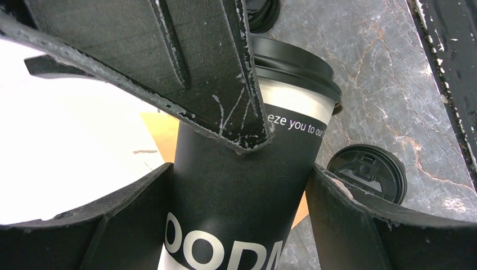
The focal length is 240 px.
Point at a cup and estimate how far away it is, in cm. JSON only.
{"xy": [237, 192], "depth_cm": 10.2}
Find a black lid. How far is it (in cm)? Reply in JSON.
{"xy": [288, 64], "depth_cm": 9.8}
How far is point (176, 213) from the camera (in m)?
0.115
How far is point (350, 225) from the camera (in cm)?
8.0
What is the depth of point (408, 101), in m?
0.348
